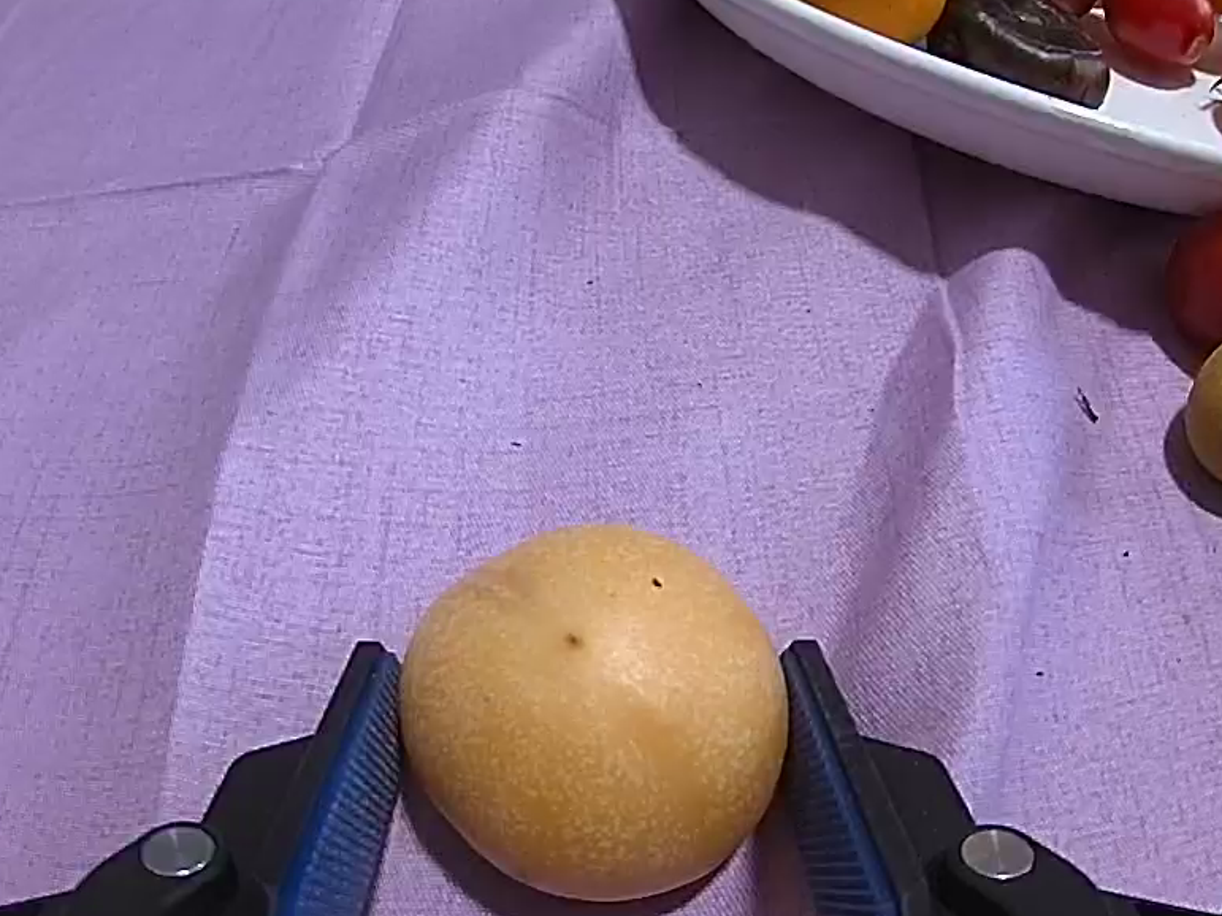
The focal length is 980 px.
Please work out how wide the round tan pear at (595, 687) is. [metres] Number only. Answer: 0.042
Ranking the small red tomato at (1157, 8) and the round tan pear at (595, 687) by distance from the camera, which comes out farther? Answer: small red tomato
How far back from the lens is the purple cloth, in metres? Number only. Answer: 0.185
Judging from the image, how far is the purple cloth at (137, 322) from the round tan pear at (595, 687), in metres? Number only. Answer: 0.135
